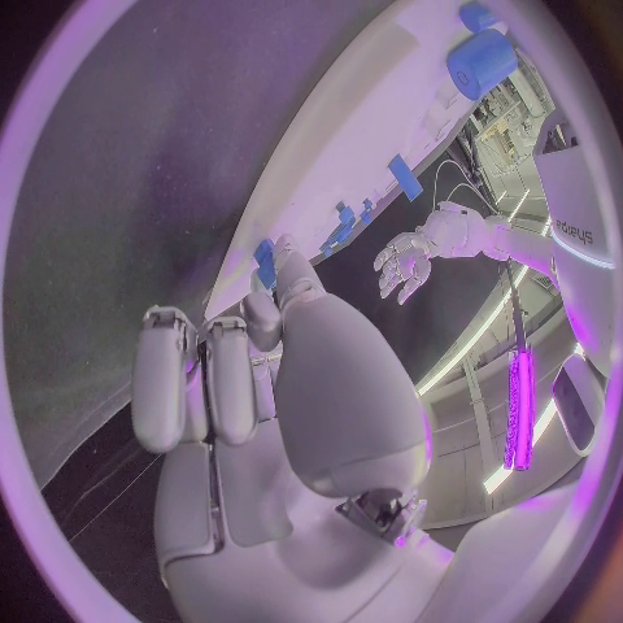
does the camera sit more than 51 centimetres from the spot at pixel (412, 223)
yes
